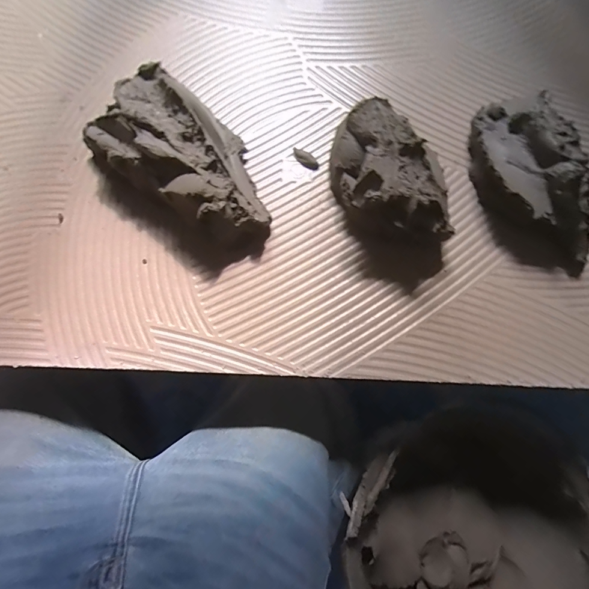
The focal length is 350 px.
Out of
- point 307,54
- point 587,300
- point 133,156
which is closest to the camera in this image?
point 133,156

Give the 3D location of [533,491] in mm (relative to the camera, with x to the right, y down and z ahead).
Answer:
(306, 252, 447)

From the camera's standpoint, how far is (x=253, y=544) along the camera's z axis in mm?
347

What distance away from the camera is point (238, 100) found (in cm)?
40.0

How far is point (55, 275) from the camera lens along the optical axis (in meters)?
0.35

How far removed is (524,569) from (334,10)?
0.74 metres

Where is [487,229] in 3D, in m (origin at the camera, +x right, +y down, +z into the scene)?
(0.206, -0.069, 0.373)

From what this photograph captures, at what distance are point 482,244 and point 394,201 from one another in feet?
0.42

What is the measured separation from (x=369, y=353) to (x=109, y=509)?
30.4cm

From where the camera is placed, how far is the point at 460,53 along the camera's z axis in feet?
1.36

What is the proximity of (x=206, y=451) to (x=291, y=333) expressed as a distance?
0.549 ft

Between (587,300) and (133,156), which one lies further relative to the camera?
(587,300)

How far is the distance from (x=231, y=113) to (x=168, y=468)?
0.40 m

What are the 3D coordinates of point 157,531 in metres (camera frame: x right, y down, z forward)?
(-0.135, 0.234, 0.344)

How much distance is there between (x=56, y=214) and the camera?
362 millimetres

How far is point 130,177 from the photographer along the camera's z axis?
346mm

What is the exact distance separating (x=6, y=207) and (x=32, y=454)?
260mm

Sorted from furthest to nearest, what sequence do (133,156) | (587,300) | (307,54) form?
(307,54), (587,300), (133,156)

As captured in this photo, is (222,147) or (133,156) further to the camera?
(222,147)

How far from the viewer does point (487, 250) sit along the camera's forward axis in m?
0.37

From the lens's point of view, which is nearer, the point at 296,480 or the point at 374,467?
the point at 296,480

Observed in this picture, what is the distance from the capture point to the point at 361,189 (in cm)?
31.0

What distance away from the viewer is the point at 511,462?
0.45m
